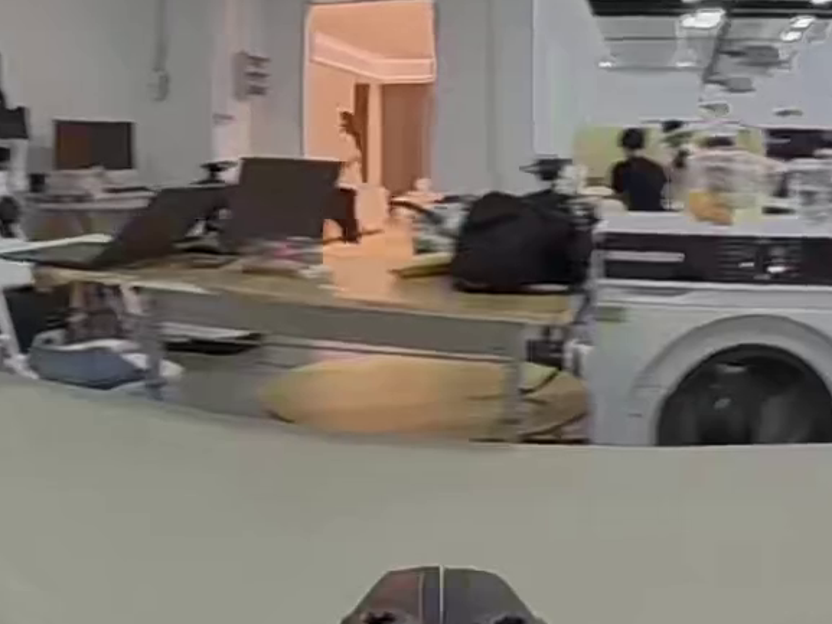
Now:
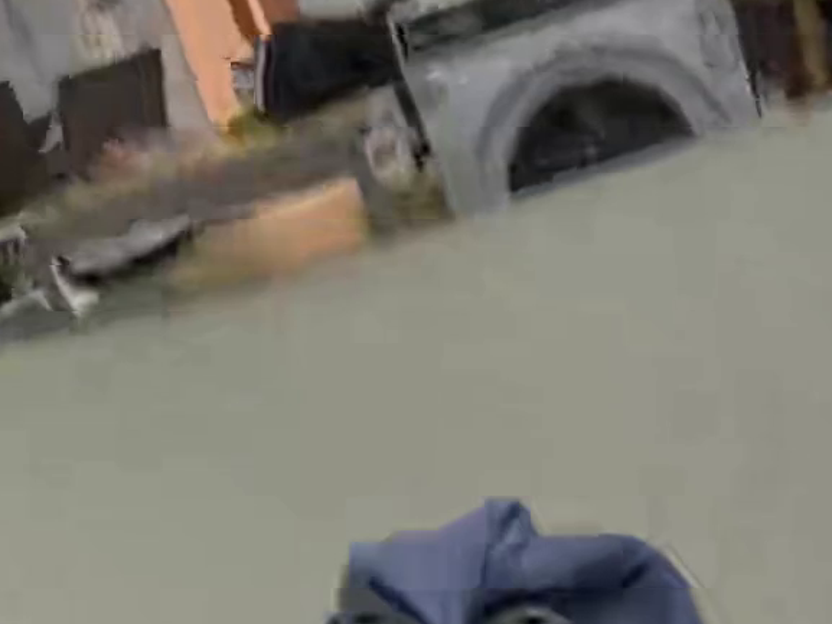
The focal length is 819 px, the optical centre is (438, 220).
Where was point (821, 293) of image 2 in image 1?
out of view
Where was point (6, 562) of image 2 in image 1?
out of view
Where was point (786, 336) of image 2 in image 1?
out of view
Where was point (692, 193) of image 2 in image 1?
out of view
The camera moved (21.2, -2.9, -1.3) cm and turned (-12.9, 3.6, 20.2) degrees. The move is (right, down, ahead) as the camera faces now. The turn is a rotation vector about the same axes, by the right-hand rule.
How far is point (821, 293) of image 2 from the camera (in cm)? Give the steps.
Same point in image 1: out of view, so can't triangulate
Depth by eye ~ 61.8 cm
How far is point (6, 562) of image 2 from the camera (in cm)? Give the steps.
Same point in image 1: out of view, so can't triangulate
Depth by eye ~ 60.8 cm
